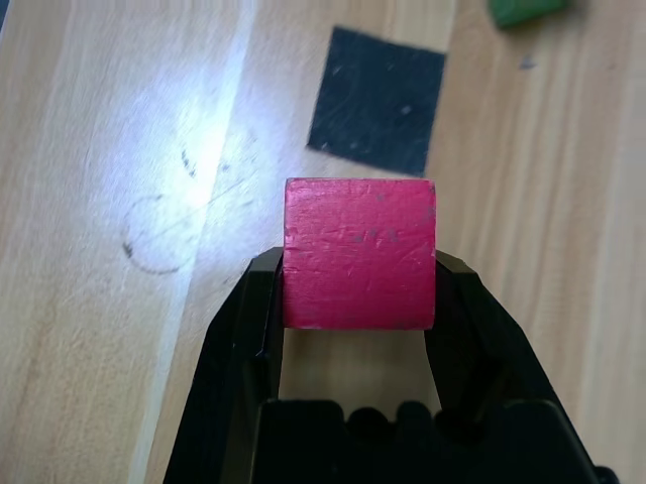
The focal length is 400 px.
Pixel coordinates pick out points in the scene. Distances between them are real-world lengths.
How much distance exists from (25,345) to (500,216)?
0.193 meters

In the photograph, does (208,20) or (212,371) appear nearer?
(212,371)

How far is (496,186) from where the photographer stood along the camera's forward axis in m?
0.164

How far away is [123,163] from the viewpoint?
0.158 metres

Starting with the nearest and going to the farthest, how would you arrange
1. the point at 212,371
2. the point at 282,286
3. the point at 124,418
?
1. the point at 212,371
2. the point at 282,286
3. the point at 124,418

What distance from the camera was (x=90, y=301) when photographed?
0.499 feet

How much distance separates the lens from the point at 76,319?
15.1 cm

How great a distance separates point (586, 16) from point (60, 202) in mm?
234

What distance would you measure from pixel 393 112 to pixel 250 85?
6.0 cm

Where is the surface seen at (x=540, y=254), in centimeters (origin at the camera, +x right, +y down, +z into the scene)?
(9.1, 0.5, 16.1)

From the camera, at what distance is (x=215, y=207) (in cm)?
15.9

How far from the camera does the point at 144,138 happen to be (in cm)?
15.9

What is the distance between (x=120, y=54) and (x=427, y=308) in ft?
0.505

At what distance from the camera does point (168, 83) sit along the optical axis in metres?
0.161

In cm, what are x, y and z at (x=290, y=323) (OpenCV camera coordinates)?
(-0.8, 2.2, 10.9)

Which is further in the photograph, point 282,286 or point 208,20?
point 208,20

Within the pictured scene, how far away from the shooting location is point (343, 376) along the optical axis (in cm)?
15.5

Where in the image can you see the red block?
(358, 253)
